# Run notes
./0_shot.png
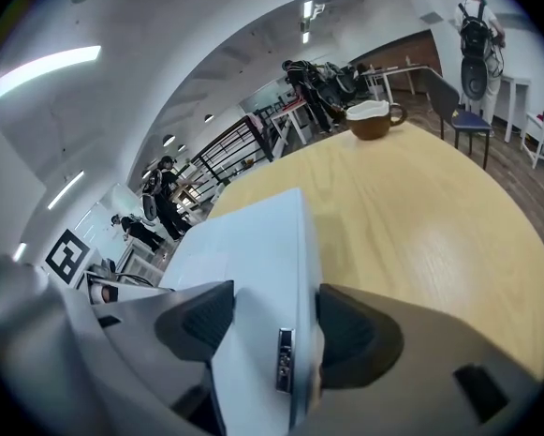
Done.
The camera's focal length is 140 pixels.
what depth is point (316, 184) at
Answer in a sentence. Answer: I'd say 27.2 cm.
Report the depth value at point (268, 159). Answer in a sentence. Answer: It's 257.4 cm away.
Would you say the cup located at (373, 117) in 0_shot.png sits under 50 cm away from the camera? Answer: yes
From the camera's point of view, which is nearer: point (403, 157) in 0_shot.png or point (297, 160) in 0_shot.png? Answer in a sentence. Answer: Point (403, 157) in 0_shot.png is nearer the lens.
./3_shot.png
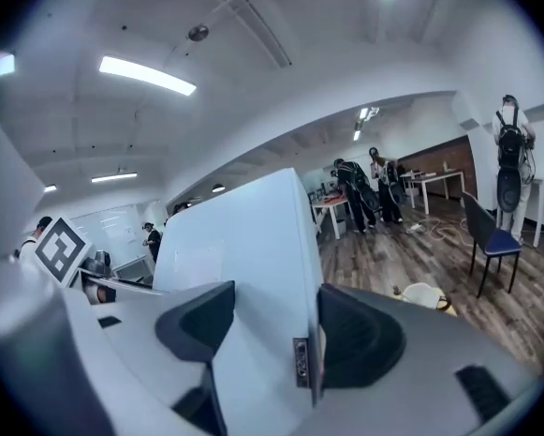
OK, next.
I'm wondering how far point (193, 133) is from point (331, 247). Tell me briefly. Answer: Around 432.2 cm.
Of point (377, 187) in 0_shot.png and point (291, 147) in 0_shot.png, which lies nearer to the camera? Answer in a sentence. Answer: Point (377, 187) in 0_shot.png is nearer.
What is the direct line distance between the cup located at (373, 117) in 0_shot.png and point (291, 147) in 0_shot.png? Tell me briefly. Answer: 295.8 cm or so.
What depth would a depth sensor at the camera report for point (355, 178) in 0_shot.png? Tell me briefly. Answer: Estimated at 22.1 cm.
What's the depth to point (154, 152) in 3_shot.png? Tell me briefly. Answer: 362.0 cm from the camera.
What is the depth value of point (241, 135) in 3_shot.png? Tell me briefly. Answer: Roughly 262.6 cm.
